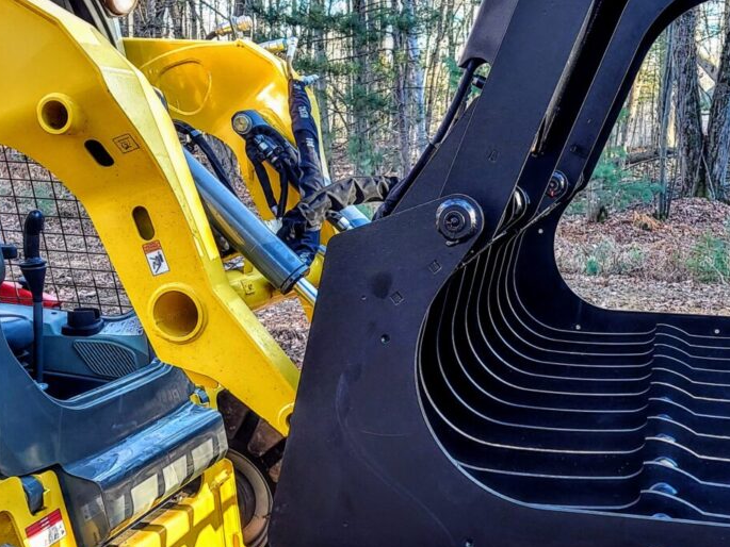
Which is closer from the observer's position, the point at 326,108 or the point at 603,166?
the point at 603,166

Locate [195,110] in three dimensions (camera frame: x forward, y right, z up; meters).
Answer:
(3.77, -0.62, 0.60)

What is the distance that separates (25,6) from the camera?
7.29ft

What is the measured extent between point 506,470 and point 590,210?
560 inches

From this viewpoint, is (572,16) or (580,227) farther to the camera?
(580,227)

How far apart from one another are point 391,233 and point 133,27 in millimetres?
17050

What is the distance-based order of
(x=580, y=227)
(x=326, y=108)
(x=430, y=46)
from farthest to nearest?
(x=430, y=46)
(x=326, y=108)
(x=580, y=227)

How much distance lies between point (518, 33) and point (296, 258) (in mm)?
1077

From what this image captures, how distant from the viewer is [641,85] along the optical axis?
3424 cm

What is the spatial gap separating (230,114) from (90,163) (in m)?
1.39

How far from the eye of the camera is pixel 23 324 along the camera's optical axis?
3.19 metres

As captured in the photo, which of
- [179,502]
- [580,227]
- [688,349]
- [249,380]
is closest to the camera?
[249,380]

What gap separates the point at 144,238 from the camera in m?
2.38

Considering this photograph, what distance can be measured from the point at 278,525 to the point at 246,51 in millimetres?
2026

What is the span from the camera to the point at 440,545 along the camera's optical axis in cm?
207

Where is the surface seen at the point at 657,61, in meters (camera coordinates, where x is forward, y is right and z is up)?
(28.78, 8.71, 6.32)

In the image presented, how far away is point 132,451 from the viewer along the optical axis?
2.84 metres

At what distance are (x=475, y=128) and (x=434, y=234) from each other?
24 cm

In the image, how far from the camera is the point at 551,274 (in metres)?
3.98

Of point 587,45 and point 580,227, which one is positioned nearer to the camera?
point 587,45

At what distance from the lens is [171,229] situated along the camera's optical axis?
2.36m

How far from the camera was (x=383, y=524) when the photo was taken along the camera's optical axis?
2116 mm

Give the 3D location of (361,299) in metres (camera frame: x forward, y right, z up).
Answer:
(2.12, 0.00, -0.06)
